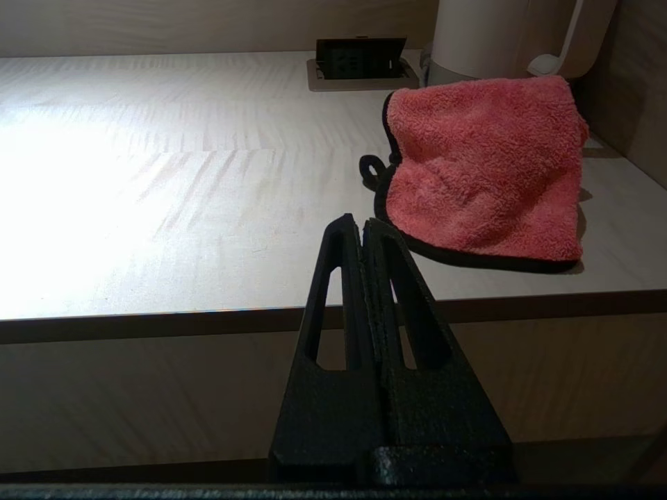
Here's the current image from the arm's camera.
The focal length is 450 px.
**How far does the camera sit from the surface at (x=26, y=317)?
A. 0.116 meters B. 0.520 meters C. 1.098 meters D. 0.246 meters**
D.

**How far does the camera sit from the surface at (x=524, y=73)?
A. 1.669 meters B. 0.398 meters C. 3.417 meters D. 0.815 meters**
B.

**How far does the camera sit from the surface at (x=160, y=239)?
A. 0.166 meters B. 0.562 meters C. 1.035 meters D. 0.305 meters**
D.

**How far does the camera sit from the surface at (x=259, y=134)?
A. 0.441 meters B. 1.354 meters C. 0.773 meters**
A.

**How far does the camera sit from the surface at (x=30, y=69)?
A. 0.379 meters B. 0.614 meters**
B.

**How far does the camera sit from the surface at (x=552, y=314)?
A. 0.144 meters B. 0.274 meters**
B.

